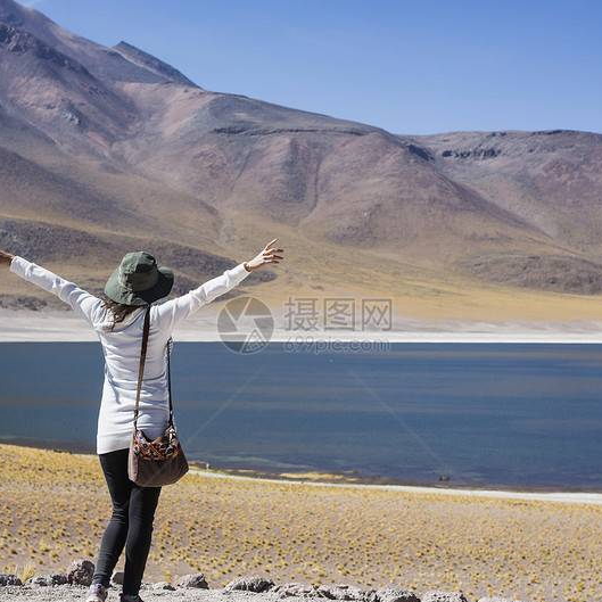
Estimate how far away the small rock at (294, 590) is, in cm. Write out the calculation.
Edges: (272, 590), (316, 590)
True size ≈ 34.0 cm
Size in pixels = 316 - 272 = 44 px
Focal length ≈ 950 px
Depth = focal length × true size / size in pixels = 950 × 34.0 / 44 = 734.1 cm
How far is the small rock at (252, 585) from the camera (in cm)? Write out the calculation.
Edges: (228, 583), (273, 585)
True size ≈ 36.0 cm
Size in pixels = √((273 - 228)² + (585 - 583)²) = 45 px
Depth = focal length × true size / size in pixels = 950 × 36.0 / 45 = 760.0 cm
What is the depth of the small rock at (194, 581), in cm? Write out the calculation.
Edges: (174, 582), (208, 583)
True size ≈ 29.3 cm
Size in pixels = √((208 - 174)² + (583 - 582)²) = 34 px
Depth = focal length × true size / size in pixels = 950 × 29.3 / 34 = 818.7 cm
